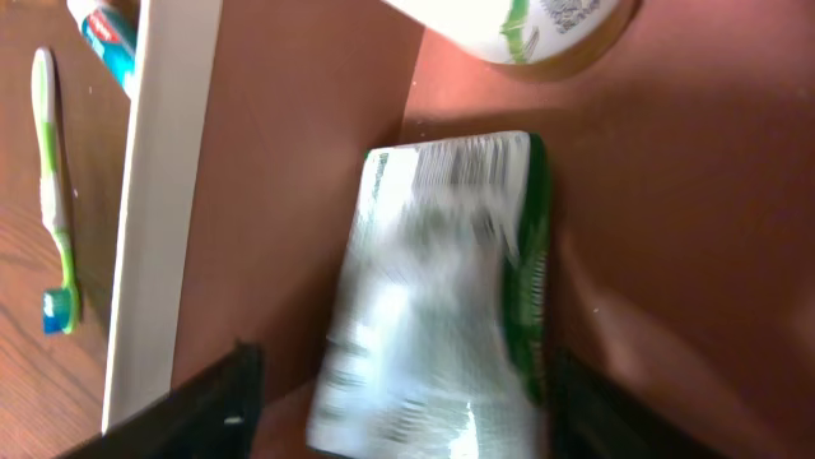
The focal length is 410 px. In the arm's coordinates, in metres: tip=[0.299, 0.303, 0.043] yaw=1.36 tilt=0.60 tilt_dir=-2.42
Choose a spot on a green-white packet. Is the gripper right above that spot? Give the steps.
Green-white packet: pixel (456, 365)
Spot straight below the gripper: (434, 354)
Gap right in the picture ~ 0.006 m
Gap up in the picture ~ -0.002 m
Picture right, in the arm's axes = (cos(yaw), sin(yaw)) = (cos(1.36), sin(1.36)) = (0.209, 0.978)
Picture up, in the arm's axes = (-sin(yaw), cos(yaw)) = (-0.978, 0.209)
Move = gap right * picture right + gap up * picture up = 0.006 * (0.209, 0.978) + (-0.002) * (-0.978, 0.209) = (0.003, 0.005) m
New position = tip + move = (0.299, 0.303) + (0.003, 0.005) = (0.302, 0.308) m
Length of the move = sqrt(0.003**2 + 0.005**2) = 0.006 m
Lined up (within 0.02 m)? 0.006 < 0.02, so yes
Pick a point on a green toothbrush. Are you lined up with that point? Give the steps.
Green toothbrush: pixel (60, 298)
Spot straight below the gripper: (434, 354)
Gap right in the picture ~ -0.276 m
Gap up in the picture ~ -0.026 m (as if seen from straight overhead; perspective puts the point's pixel above the landing spot)
Picture right, in the arm's axes = (cos(yaw), sin(yaw)) = (cos(1.36), sin(1.36)) = (0.209, 0.978)
Picture up, in the arm's axes = (-sin(yaw), cos(yaw)) = (-0.978, 0.209)
Move = gap right * picture right + gap up * picture up = -0.276 * (0.209, 0.978) + (-0.026) * (-0.978, 0.209) = (-0.032, -0.275) m
New position = tip + move = (0.299, 0.303) + (-0.032, -0.275) = (0.267, 0.028) m
Length of the move = sqrt((-0.032)**2 + (-0.275)**2) = 0.277 m
Lined up (within 0.02 m)? 0.277 >= 0.02, so no
